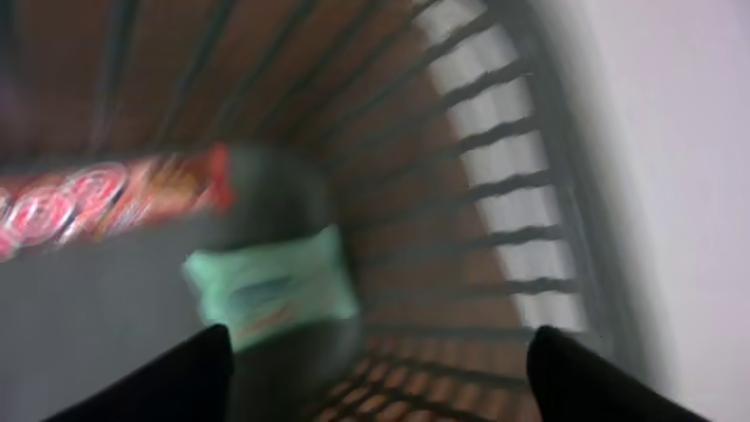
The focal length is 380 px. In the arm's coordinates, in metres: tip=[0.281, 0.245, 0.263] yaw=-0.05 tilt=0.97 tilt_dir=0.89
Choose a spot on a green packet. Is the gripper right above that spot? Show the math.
Green packet: pixel (272, 287)
Spot straight below the gripper: (154, 323)
Offset right in the picture ≈ 0.089 m
Offset up in the picture ≈ 0.030 m
Picture right, in the arm's axes = (cos(yaw), sin(yaw)) = (cos(-0.05), sin(-0.05)) = (0.999, -0.050)
Picture up, in the arm's axes = (-sin(yaw), cos(yaw)) = (0.050, 0.999)
Move = offset right · picture right + offset up · picture up = 0.089 · (0.999, -0.050) + 0.030 · (0.050, 0.999) = (0.090, 0.026) m
Target = tip + move = (0.281, 0.245) + (0.090, 0.026) = (0.371, 0.271) m
Length of the move = √(0.090² + 0.026²) = 0.094 m
Lined up (within 0.02 m)? 0.094 ≥ 0.02, so no
